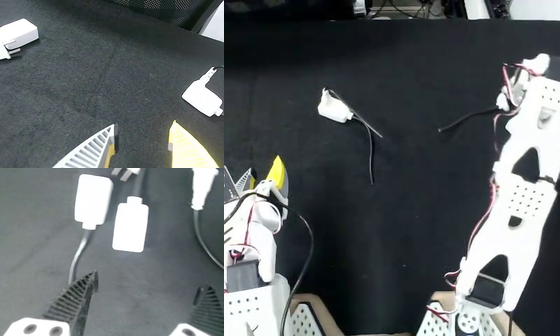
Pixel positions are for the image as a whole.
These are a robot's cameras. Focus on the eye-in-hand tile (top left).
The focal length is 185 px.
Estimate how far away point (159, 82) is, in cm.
27.3
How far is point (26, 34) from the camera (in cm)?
24.3
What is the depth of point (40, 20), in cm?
28.9
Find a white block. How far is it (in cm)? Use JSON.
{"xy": [18, 32], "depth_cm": 23.6}
